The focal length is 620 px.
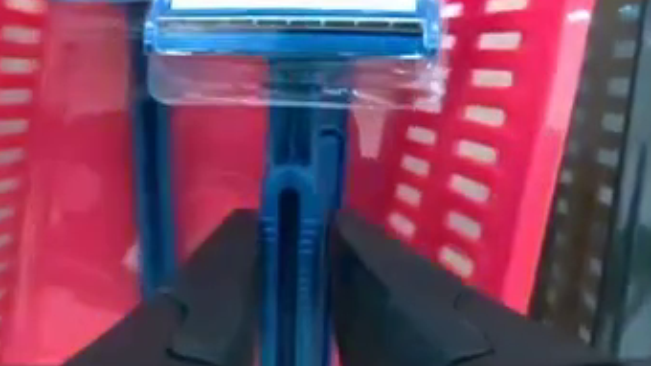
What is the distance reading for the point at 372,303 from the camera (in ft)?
0.28

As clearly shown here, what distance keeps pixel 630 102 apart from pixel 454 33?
0.04 metres

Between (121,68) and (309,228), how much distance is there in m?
0.07

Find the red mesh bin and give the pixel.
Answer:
[213,163]

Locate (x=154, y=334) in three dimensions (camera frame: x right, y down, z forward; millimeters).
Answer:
(-18, 16, 64)

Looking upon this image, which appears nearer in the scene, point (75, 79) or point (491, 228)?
point (491, 228)

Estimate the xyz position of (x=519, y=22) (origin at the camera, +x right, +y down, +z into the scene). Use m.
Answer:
(0.035, -0.029, 0.116)

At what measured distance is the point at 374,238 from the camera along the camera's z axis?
9.5cm

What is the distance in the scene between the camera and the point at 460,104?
133 millimetres

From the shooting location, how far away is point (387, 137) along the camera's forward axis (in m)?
0.16

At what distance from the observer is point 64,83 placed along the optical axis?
0.483ft

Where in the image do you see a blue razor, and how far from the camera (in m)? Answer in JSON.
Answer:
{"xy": [290, 181], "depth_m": 0.101}

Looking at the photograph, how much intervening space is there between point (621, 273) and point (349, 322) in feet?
0.17

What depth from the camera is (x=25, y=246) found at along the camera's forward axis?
0.493ft

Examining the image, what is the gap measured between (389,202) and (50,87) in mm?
89

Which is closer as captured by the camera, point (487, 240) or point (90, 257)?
point (487, 240)

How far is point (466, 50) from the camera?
0.437 feet

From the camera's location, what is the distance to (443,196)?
136 mm

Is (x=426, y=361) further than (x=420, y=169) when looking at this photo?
No
